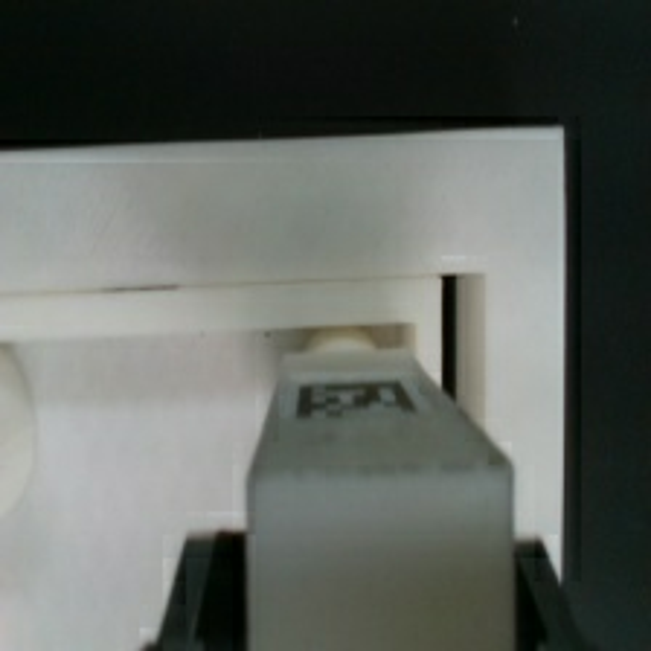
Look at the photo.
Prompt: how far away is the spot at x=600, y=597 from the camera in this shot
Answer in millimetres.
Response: Approx. 152mm.

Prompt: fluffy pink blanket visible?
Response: No.

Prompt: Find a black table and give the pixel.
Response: x=292, y=59

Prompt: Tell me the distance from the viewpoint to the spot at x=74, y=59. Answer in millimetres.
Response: Approx. 143mm.

